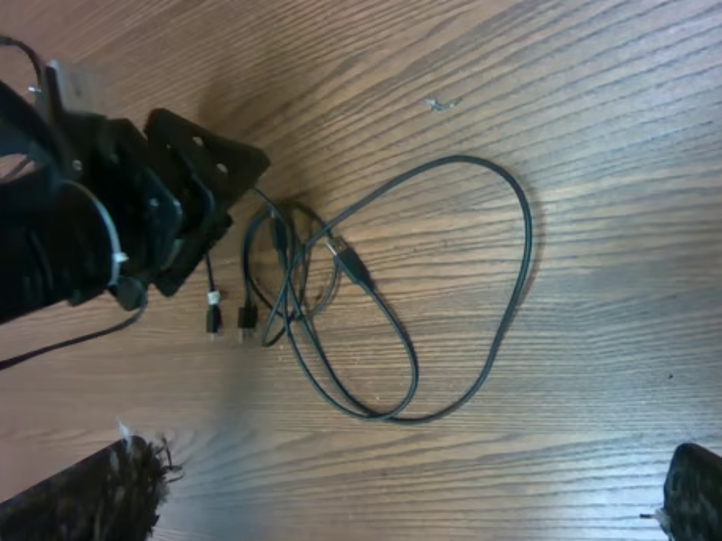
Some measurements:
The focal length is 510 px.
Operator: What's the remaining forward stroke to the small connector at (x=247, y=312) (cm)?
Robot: Approximately 31.9 centimeters
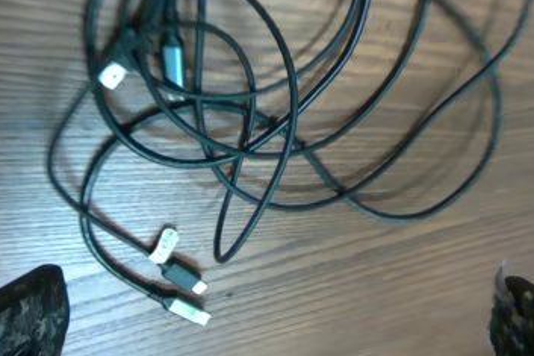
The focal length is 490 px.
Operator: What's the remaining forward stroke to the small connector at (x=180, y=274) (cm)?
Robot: Approximately 14.9 centimeters
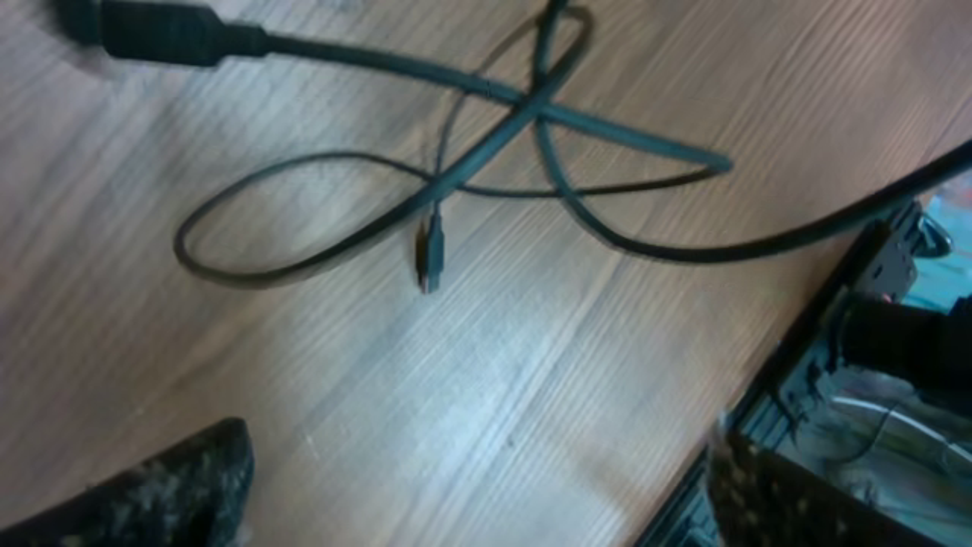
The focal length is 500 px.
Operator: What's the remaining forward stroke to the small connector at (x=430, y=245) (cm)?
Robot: Approximately 20.7 centimeters
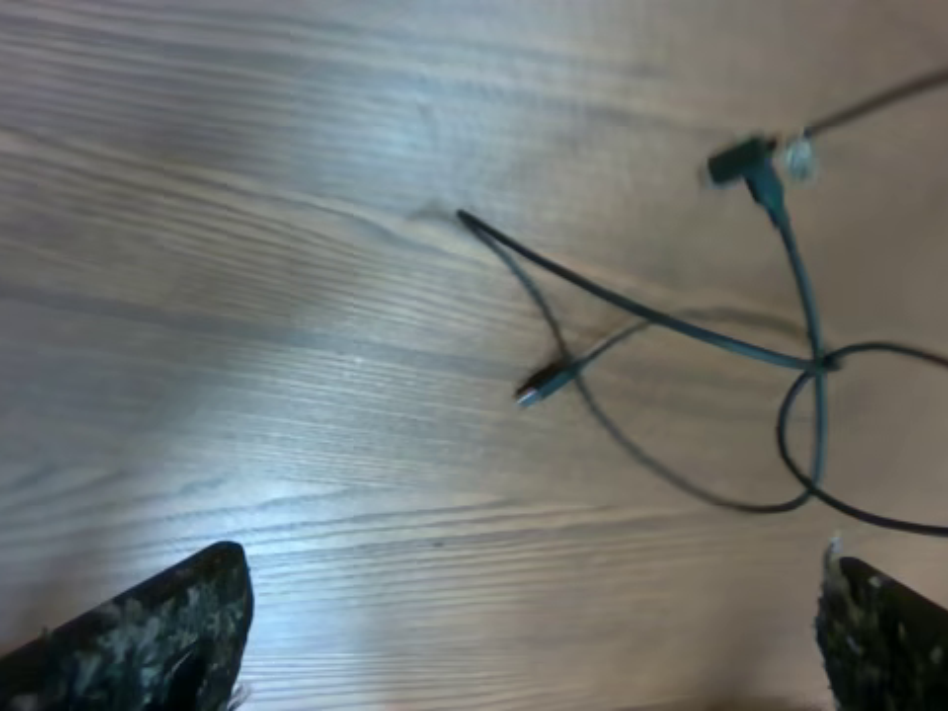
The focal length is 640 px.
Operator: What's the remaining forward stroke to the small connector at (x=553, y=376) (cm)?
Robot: Approximately 29.5 centimeters
